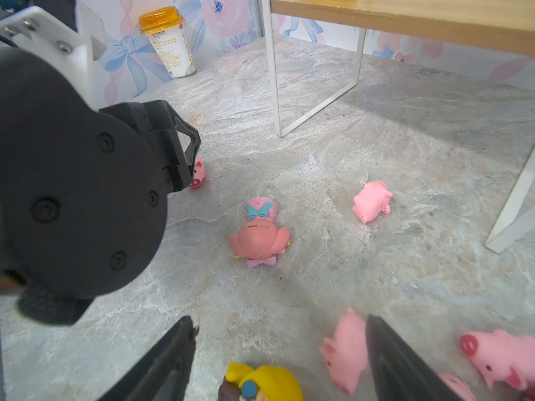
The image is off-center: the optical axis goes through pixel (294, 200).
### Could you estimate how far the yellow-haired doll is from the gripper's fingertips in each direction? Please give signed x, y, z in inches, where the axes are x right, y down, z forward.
(-0.4, 2.3, 2.0)

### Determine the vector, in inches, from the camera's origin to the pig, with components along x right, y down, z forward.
(1.7, 3.7, 6.1)

